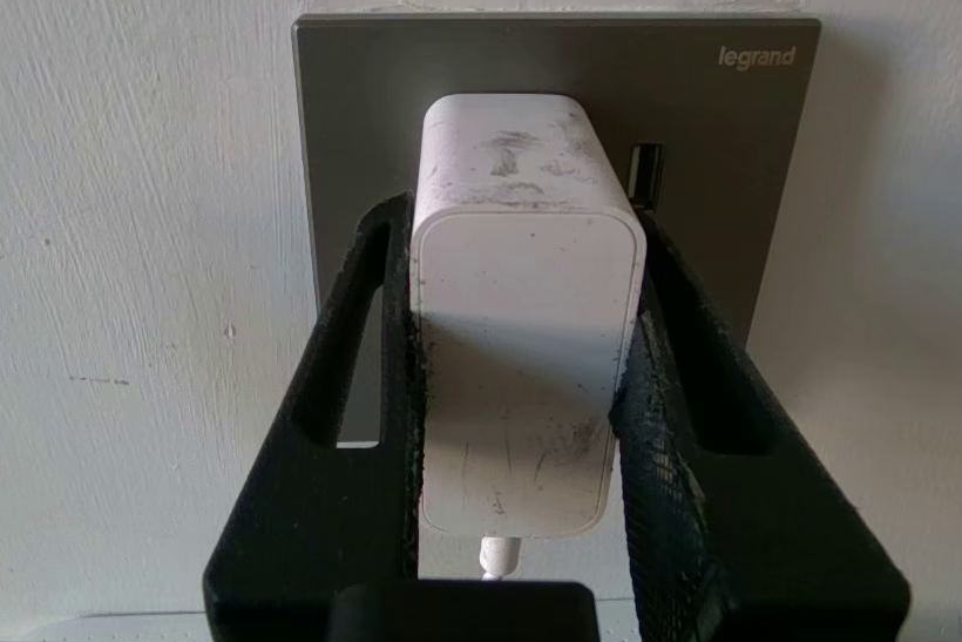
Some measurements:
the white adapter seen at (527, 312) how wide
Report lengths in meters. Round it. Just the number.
0.03
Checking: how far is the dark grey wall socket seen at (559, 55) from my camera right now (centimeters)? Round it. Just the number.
13
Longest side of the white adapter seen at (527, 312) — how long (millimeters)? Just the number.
70
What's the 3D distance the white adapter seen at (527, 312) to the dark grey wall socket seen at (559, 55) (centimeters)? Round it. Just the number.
5
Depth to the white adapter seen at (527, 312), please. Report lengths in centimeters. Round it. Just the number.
10
